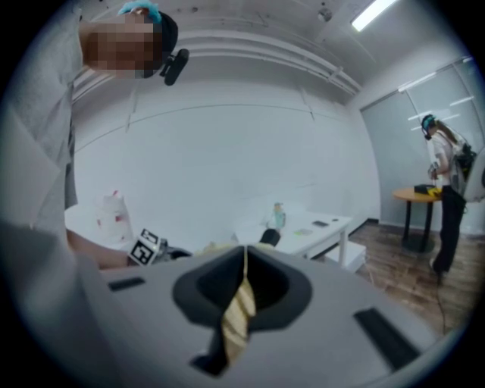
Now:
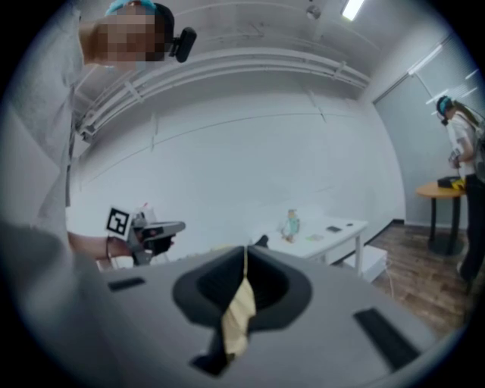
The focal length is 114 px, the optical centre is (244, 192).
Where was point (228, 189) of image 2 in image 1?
[211, 178]
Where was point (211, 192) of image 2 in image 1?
[191, 180]
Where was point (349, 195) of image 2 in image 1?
[330, 192]
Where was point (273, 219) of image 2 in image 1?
[258, 212]
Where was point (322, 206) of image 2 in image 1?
[305, 201]
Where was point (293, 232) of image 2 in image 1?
[279, 226]
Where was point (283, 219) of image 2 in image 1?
[267, 212]
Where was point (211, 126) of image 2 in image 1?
[197, 108]
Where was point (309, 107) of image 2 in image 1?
[300, 104]
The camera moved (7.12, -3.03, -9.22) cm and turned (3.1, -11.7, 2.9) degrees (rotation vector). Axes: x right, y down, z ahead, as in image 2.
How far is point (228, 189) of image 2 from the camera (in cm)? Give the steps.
In image 1: (211, 178)
Lens distortion: small
Without the rotation = (211, 178) rotated by (-3.1, 11.7, -2.9) degrees = (235, 186)
Shift in x = 235 - 228 = 7 px, too small to triangulate
Depth ≈ 122.6 cm
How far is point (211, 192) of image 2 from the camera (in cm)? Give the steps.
In image 1: (191, 180)
Lens distortion: small
Without the rotation = (191, 180) rotated by (-3.1, 11.7, -2.9) degrees = (217, 189)
Shift in x = 217 - 211 = 6 px, too small to triangulate
Depth ≈ 122.2 cm
